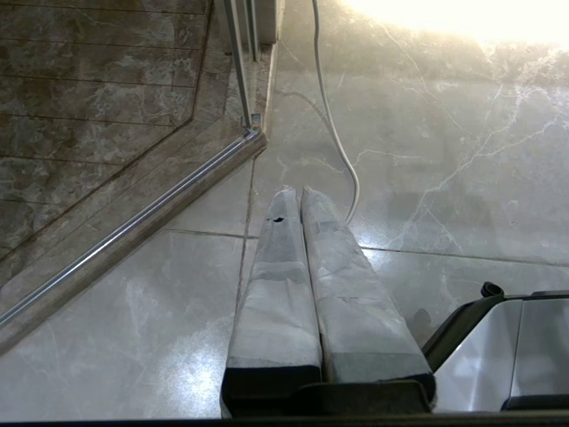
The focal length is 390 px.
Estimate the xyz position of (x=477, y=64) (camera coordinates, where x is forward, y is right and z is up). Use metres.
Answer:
(0.737, 0.358, 0.277)

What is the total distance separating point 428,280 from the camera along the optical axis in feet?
2.065

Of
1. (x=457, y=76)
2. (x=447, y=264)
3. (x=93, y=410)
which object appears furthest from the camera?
(x=457, y=76)

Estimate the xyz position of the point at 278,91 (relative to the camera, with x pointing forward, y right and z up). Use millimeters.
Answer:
(716, -13, 227)

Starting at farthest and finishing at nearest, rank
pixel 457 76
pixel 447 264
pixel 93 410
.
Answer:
1. pixel 457 76
2. pixel 447 264
3. pixel 93 410

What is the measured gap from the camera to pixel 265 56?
688 mm

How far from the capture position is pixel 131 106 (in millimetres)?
677

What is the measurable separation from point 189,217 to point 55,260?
220mm

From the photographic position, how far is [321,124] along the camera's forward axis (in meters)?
0.699

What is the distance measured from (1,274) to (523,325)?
0.720 m

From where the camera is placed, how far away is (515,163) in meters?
0.687

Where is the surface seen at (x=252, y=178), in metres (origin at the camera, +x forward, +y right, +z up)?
(0.667, -0.059, 0.060)

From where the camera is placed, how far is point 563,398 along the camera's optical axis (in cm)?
36.4

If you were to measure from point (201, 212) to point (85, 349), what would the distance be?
0.922 ft

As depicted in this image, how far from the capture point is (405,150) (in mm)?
689

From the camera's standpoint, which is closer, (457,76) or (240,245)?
(240,245)

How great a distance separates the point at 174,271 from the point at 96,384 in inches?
8.03

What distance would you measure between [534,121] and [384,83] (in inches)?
10.69

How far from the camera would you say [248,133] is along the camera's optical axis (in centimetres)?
64.4

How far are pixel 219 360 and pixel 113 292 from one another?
0.670 ft

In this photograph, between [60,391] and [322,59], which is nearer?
[60,391]

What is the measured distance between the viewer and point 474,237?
0.651m

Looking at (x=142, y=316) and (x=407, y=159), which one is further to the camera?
(x=407, y=159)
